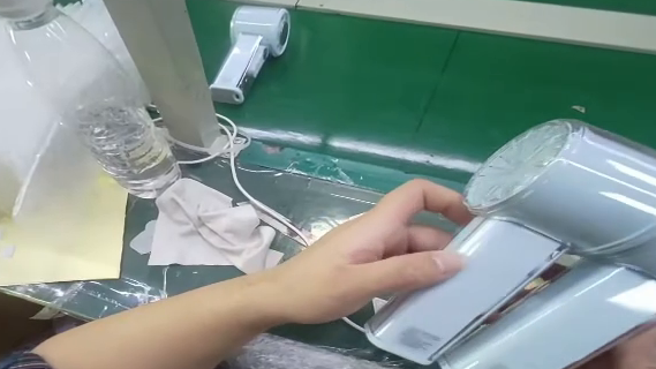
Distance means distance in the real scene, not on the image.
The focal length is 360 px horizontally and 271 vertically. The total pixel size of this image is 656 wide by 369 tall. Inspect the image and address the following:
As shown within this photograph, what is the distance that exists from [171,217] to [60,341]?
172mm

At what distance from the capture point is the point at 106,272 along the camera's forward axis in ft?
0.956

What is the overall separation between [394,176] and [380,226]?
223mm

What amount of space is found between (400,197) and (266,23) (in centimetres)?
39.1

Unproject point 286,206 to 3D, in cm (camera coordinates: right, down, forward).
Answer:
(-4.2, 2.8, 36.2)

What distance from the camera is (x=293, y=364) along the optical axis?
25.0 centimetres

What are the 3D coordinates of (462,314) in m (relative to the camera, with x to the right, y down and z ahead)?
(0.066, 0.083, 0.176)

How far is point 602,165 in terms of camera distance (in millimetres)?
166

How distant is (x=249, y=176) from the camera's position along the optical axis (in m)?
0.385

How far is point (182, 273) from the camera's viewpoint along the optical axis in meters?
0.301

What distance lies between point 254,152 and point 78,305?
271 mm

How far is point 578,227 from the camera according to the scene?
0.166m

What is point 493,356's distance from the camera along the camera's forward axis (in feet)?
0.559

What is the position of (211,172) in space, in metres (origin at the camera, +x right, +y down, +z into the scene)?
(-0.124, -0.018, 0.387)

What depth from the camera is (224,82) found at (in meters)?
0.446

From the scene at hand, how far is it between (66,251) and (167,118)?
194 millimetres

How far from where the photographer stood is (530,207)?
0.167 m

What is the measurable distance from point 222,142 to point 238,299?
270 millimetres
